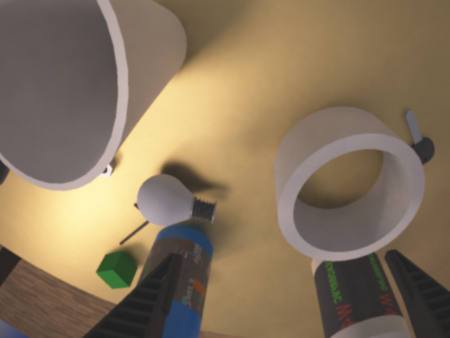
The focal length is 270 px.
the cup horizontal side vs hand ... left
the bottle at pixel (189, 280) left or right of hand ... left
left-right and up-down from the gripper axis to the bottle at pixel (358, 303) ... right 0.057 metres, down 0.065 metres
